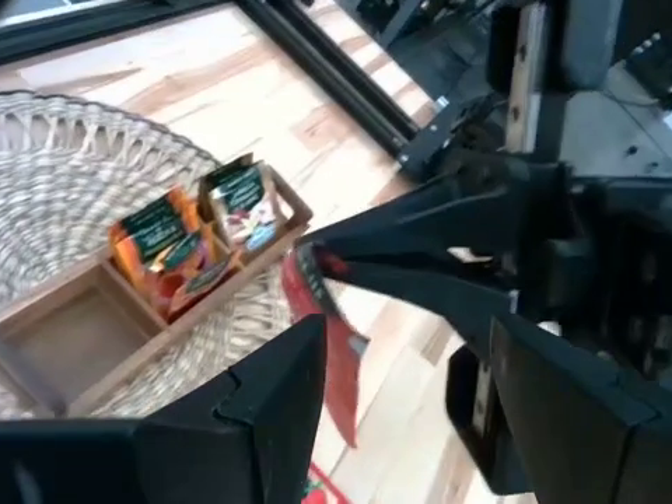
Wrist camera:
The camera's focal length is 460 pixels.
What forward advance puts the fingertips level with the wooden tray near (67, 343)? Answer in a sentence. Depth-wise, along the approach, the wooden tray lies in front of the fingers by 170 millimeters.
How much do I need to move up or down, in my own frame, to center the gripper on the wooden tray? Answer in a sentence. To line the gripper up with the wooden tray in its own frame, it must move 105 millimeters down.
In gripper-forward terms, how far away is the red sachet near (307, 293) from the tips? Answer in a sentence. Counting only the direction the gripper points, the red sachet near (307, 293) is ahead of the jaw tips by 28 millimeters.
